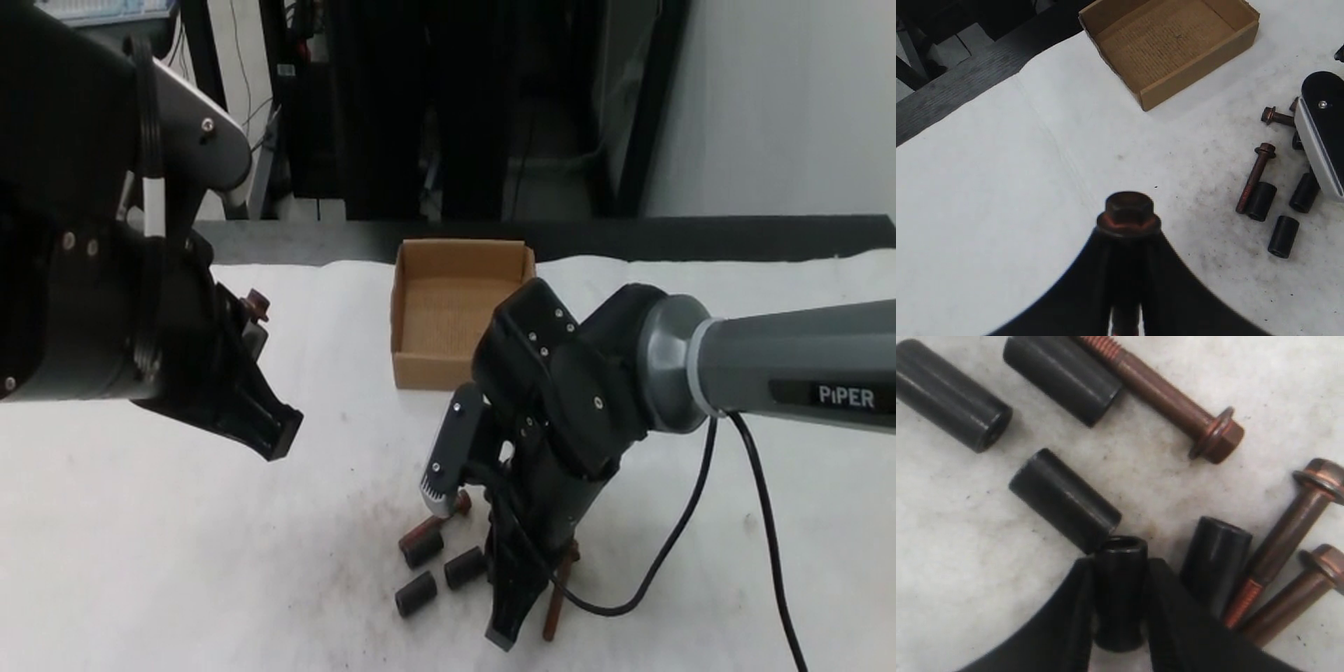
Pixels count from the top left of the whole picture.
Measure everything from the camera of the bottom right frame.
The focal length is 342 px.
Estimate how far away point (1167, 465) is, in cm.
11.9
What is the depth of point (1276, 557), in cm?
11.4
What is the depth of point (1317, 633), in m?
0.131
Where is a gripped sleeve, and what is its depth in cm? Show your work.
Pixel: (1120, 598)
Edge pixels: (1120, 535), (1120, 652)
Size in pixels = 652 - 535 = 117 px
True size: about 3.6 cm
Distance = focal length * true size / size in pixels = 342 * 3.6 / 117 = 10.5 cm
